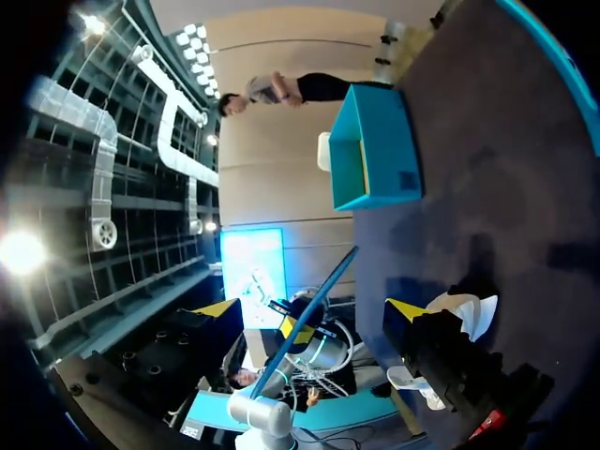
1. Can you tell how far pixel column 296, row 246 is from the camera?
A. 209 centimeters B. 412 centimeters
A
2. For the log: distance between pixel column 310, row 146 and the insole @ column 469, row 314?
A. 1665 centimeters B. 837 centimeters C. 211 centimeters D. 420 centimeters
C
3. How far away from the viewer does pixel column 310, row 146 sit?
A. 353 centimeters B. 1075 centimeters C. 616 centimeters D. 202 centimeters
D
